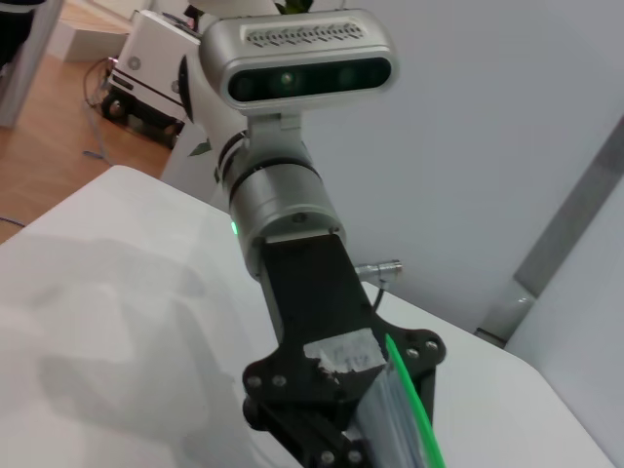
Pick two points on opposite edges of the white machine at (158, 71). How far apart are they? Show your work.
Real size ≈ 63.0 cm
Opposite edges: (139, 117), (179, 23)
Apparent size = √((179 − 139)² + (117 − 23)²) = 102 px
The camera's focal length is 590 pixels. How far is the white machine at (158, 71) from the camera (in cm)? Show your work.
Distance = focal length × real size ÷ apparent size = 590 × 63.0 ÷ 102 = 364.4 cm
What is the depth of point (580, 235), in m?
0.796
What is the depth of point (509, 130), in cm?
71.4
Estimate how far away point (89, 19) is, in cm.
466.9
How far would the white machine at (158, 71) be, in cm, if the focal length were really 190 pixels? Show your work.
Distance = focal length × real size ÷ apparent size = 190 × 63.0 ÷ 102 = 117.4 cm
